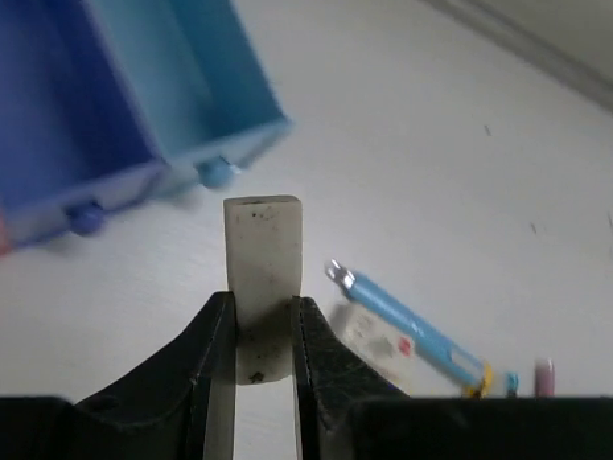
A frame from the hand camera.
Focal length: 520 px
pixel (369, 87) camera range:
40.9cm
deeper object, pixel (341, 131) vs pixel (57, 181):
pixel (341, 131)
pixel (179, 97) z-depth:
33.1cm
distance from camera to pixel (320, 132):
37.9cm
